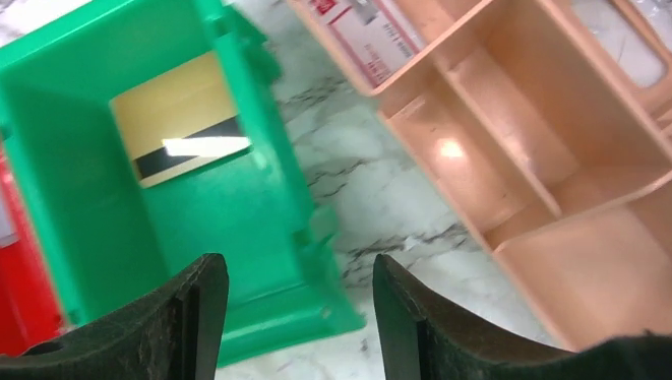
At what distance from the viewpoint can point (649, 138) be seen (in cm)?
14.5

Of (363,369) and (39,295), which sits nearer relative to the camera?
(363,369)

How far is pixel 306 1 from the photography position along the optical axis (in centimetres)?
22.9

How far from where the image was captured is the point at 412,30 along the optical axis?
0.733ft

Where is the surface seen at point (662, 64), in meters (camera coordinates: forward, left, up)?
(0.218, -0.155, 0.059)

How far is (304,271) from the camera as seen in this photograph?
181 mm

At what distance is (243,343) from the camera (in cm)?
21.5

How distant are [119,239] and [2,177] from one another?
0.197 feet

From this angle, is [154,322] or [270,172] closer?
[154,322]

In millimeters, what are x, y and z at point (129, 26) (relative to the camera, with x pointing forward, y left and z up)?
(193, 92, 72)

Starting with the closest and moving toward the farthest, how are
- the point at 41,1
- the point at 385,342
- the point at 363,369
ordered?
the point at 385,342 < the point at 363,369 < the point at 41,1

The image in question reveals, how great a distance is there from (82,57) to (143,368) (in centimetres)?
17.9

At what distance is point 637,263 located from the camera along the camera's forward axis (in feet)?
0.668

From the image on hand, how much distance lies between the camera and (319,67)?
248 millimetres

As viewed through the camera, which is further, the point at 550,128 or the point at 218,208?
the point at 218,208

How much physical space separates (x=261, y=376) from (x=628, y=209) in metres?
0.212

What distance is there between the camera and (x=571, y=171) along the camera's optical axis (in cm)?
21.6

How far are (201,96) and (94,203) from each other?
8.1cm

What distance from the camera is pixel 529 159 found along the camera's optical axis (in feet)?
0.728

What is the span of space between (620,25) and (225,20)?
18.7cm

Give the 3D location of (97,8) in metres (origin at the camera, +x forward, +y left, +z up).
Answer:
(0.181, 0.100, 0.076)

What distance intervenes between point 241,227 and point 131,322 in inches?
6.73

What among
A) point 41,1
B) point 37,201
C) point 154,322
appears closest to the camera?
point 154,322
